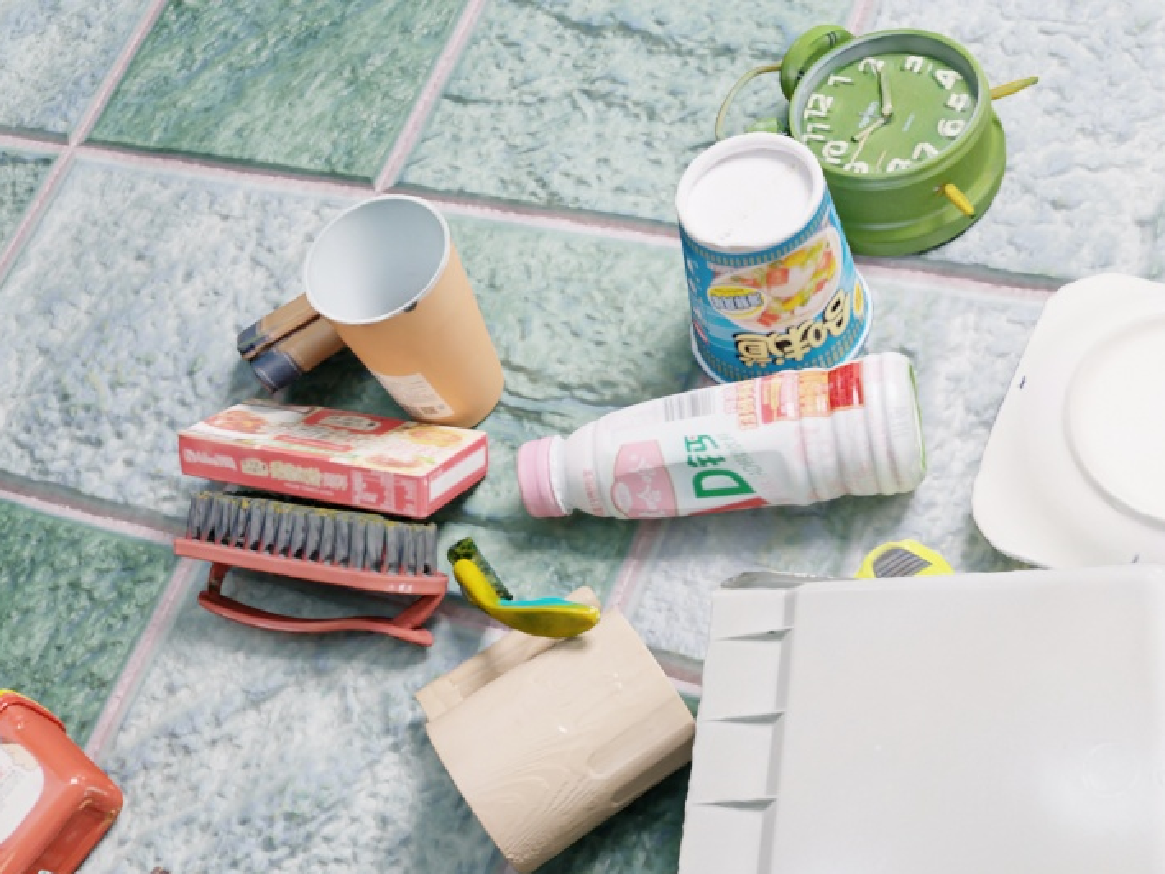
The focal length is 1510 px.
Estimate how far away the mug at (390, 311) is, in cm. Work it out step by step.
Edges: (378, 196), (468, 428)
Real span across the line of sight ~ 13.1 cm
Span in the image = sqrt((468 - 378)**2 + (428 - 196)**2) = 249 px
Distance from the camera = focal length * real span / span in the image = 1510 * 13.1 / 249 = 79.4 cm
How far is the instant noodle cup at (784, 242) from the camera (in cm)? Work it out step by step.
Edges: (765, 132), (765, 376)
Real span across the line of sight ~ 12.2 cm
Span in the image = 376 - 132 = 244 px
Distance from the camera = focal length * real span / span in the image = 1510 * 12.2 / 244 = 75.5 cm
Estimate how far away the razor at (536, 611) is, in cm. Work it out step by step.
Edges: (447, 551), (590, 629)
Real span across the line of sight ~ 7.7 cm
Span in the image = sqrt((590 - 447)**2 + (629 - 551)**2) = 163 px
Distance from the camera = focal length * real span / span in the image = 1510 * 7.7 / 163 = 71.3 cm
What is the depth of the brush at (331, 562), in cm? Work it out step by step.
Edges: (173, 545), (448, 588)
Real span across the line of sight ~ 14.5 cm
Span in the image = sqrt((448 - 173)**2 + (588 - 545)**2) = 278 px
Distance from the camera = focal length * real span / span in the image = 1510 * 14.5 / 278 = 78.8 cm
